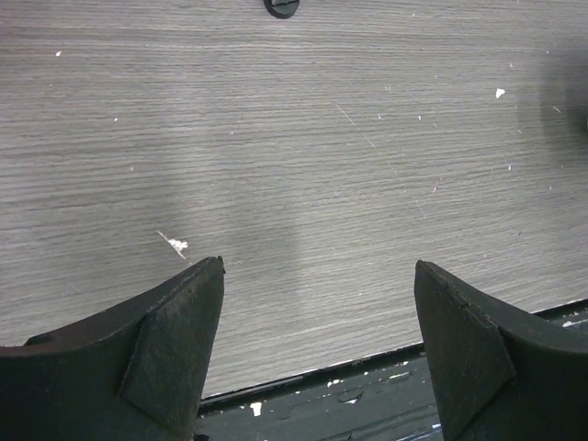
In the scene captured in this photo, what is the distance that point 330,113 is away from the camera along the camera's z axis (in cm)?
27.7

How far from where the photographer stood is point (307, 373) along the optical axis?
275 mm

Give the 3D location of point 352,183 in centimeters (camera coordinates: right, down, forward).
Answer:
(4.2, -2.7, 28.2)

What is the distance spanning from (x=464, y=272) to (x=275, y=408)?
17.7 cm

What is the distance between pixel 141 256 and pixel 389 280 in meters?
0.170

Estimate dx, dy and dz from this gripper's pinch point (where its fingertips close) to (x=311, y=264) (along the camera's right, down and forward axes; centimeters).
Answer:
(0.4, 1.1, 12.6)

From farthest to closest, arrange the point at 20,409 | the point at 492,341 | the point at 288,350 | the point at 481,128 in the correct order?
the point at 481,128, the point at 288,350, the point at 492,341, the point at 20,409

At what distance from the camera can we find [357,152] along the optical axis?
0.928 feet

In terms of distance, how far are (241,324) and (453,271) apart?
0.169 meters

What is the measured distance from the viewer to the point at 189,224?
9.98 inches

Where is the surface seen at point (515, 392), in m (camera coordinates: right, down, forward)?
(0.040, 0.031, 0.069)

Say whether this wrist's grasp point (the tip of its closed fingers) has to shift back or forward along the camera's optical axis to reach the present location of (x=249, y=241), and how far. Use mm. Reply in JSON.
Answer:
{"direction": "forward", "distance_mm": 114}

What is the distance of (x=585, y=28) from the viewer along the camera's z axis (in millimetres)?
342

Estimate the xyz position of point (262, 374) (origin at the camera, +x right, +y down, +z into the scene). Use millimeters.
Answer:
(-21, 103, 266)

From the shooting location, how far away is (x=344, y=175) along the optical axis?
0.281m

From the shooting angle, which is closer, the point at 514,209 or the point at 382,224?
the point at 382,224

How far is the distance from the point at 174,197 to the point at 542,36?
0.335 meters

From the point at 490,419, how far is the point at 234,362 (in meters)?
0.205

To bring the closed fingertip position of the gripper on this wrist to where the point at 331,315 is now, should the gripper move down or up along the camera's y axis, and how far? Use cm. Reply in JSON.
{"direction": "down", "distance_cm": 4.8}

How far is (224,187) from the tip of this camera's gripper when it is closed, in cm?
12.8

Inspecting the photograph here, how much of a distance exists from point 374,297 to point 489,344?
211mm

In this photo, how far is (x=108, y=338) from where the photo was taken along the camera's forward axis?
7.8 centimetres

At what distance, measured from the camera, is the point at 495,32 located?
315 millimetres

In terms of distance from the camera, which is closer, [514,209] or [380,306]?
[380,306]

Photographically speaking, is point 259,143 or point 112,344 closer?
point 112,344

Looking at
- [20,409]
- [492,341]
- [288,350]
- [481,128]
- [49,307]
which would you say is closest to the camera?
[20,409]

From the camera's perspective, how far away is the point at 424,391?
0.977ft
